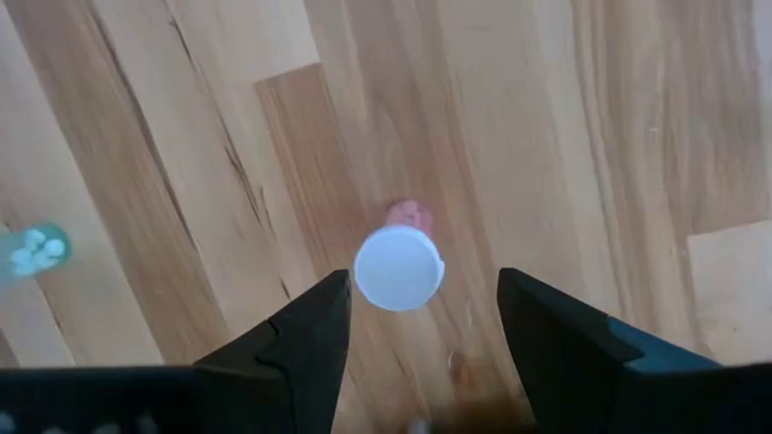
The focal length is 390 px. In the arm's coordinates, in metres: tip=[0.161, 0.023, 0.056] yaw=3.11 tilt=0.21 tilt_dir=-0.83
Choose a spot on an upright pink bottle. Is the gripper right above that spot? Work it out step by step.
Upright pink bottle: pixel (399, 268)
Where the gripper would land: (433, 274)
Gap right in the image ≈ -0.010 m
Gap up in the image ≈ 0.001 m
Image right, in the arm's axes = (cos(yaw), sin(yaw)) = (cos(3.11), sin(3.11)) = (-1.000, 0.032)
Image up, in the arm's axes = (-sin(yaw), cos(yaw)) = (-0.032, -1.000)
Move = gap right · image right + gap up · image up = -0.010 · (-1.000, 0.032) + 0.001 · (-0.032, -1.000) = (0.010, -0.001) m
Goal = tip + move = (0.161, 0.023) + (0.010, -0.001) = (0.171, 0.022) m
Length of the move = √(0.010² + (-0.001)²) = 0.010 m
Lined up (within 0.02 m)? 0.010 < 0.02, so yes
